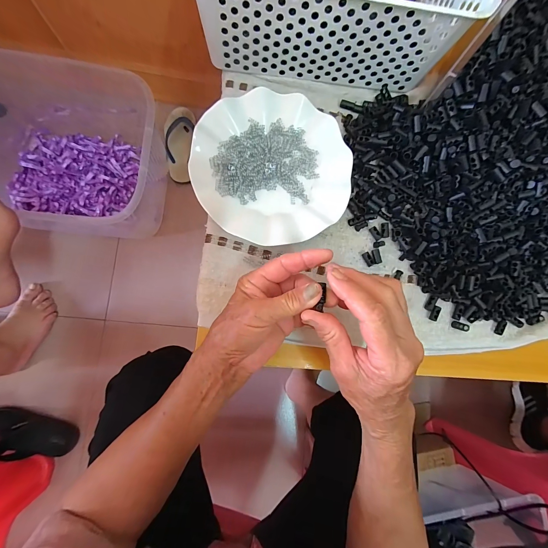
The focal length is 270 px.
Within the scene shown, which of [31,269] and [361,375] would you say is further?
[31,269]

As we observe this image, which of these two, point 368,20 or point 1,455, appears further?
point 1,455

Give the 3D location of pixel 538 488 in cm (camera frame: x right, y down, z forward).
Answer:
(53.9, 43.6, 54.5)

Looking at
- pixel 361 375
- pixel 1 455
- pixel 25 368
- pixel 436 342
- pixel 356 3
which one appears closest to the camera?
pixel 361 375

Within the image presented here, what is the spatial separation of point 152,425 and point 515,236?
0.441m

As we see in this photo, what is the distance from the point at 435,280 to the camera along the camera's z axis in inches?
12.83

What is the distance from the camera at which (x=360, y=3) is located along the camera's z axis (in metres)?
0.252

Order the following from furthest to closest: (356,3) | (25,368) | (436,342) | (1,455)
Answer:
(25,368) > (1,455) > (436,342) > (356,3)

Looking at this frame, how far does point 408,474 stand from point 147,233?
31.22 inches

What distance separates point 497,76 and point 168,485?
1.808 ft

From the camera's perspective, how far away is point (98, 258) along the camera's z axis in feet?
2.499

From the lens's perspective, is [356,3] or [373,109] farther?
[373,109]

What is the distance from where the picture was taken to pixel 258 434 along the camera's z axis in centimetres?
83.5

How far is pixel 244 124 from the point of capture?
0.323m

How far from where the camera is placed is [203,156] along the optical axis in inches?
12.02

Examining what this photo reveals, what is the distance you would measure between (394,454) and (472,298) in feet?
0.667

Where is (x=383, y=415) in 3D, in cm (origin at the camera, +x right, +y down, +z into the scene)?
(9.1, 11.7, 22.3)

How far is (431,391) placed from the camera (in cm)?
82.0

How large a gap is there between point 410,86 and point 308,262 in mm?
288

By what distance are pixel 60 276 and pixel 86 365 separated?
0.835ft

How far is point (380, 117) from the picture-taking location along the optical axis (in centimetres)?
33.0

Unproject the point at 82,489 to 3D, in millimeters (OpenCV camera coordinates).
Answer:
(-184, 208, 258)

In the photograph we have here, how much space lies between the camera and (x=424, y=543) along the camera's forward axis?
264 millimetres
